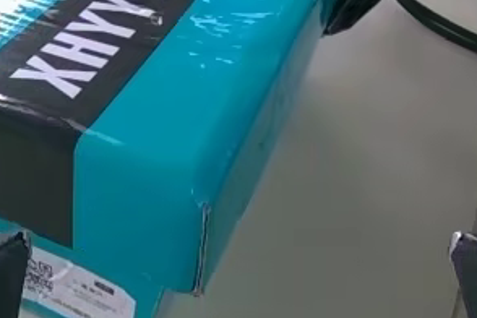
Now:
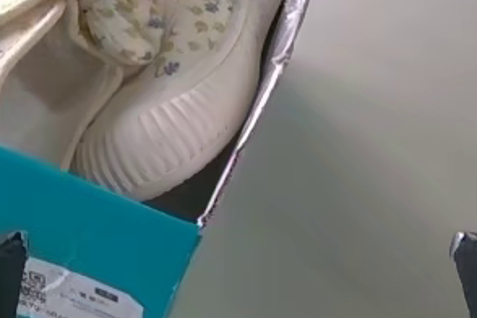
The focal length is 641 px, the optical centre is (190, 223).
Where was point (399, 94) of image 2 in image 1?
[379, 82]
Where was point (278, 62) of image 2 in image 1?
moved
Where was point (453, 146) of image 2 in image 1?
[429, 130]
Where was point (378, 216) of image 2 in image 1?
[361, 196]
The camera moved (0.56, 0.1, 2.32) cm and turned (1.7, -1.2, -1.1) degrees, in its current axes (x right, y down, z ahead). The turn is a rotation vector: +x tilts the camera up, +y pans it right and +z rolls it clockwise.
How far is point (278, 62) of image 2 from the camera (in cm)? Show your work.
Same point in image 1: it moved, so can't triangulate
Estimated depth ≈ 21.3 cm
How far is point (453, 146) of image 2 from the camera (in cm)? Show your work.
Same point in image 1: (429, 130)
Lens distortion: small
Corrected for the turn = (429, 130) rotated by (-1.7, 1.2, 1.1) degrees = (445, 153)
Shift in x = 445 − 453 = -8 px, too small to triangulate
Estimated depth ≈ 33.2 cm
